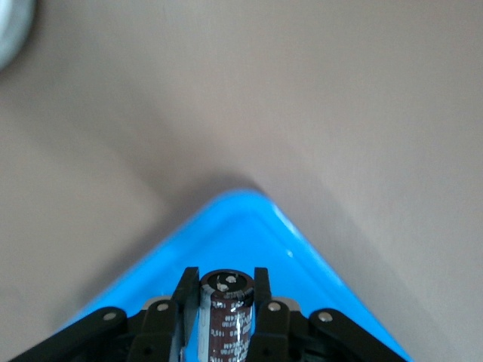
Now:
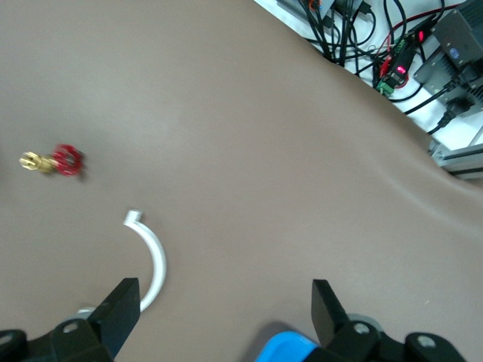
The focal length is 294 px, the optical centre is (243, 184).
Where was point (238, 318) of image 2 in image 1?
[170, 153]
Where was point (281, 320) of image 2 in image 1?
[250, 178]
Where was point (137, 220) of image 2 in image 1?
out of view
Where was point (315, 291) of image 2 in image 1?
on the gripper
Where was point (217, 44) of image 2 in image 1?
out of view
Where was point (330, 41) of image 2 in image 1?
out of view
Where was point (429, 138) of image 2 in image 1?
out of view
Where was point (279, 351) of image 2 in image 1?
[230, 228]
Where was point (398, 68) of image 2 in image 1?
out of view
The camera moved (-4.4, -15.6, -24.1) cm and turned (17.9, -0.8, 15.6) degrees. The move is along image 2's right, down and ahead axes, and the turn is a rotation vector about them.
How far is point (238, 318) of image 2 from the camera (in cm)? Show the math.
In image 1: (170, 153)
Lens distortion: small
With the camera's turn undone = (170, 153) rotated by (-17.9, 0.8, -15.6) degrees = (179, 266)
Parallax in x = 179 - 238 = -59 px
Pixels from centre = 179 - 243 = -64 px
Depth = (focal length × move right - pixels from centre × move ahead) / parallax = (294 × (-4.4) - (-64) × (-24.1)) / (-59) = (-1293.6 - 1542.4) / (-59) = -2836 / (-59) = 48.1 cm
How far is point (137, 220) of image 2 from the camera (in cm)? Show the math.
In image 1: out of view, so can't triangulate
Depth ≈ 48.0 cm
